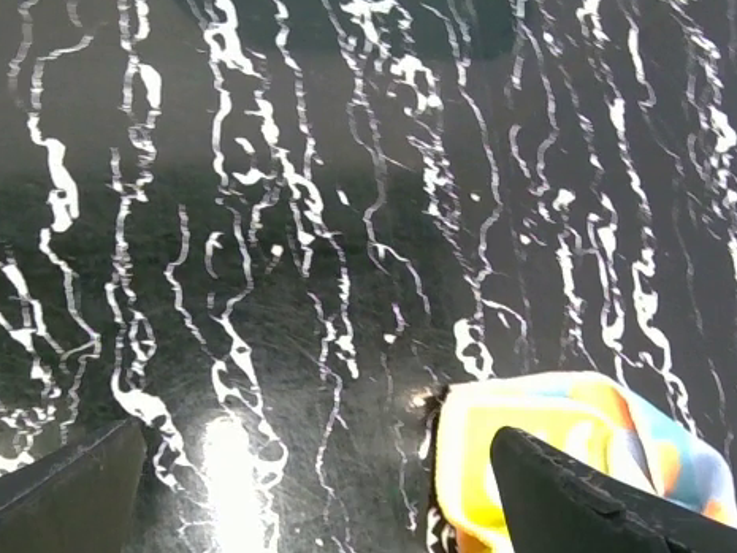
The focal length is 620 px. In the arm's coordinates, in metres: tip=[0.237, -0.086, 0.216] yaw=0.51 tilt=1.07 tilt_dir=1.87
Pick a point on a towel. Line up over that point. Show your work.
Towel: pixel (580, 412)
Spot straight below the gripper: (183, 447)
Error right in the picture ≈ 0.277 m
Error up in the picture ≈ 0.027 m
Picture right, in the arm's axes = (cos(yaw), sin(yaw)) = (cos(0.51), sin(0.51)) = (0.873, 0.488)
Picture up, in the arm's axes = (-sin(yaw), cos(yaw)) = (-0.488, 0.873)
Move = error right · picture right + error up · picture up = 0.277 · (0.873, 0.488) + 0.027 · (-0.488, 0.873) = (0.229, 0.159) m
Goal = tip + move = (0.237, -0.086) + (0.229, 0.159) = (0.466, 0.073) m
Distance to move = √(0.229² + 0.159²) = 0.279 m
Lined up before moving (within 0.02 m)? 0.279 ≥ 0.02, so no
